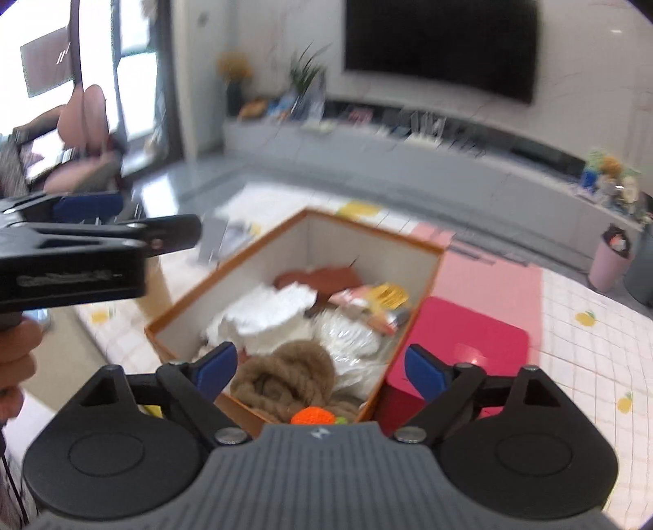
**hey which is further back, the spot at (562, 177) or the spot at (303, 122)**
The spot at (303, 122).

